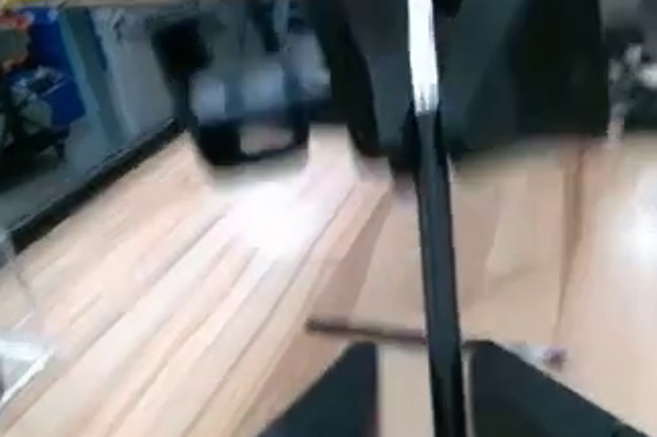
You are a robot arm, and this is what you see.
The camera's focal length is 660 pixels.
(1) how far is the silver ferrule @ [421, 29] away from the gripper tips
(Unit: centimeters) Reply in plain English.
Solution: Measured from the fingertips, the silver ferrule @ [421, 29] is 7.8 centimeters away.
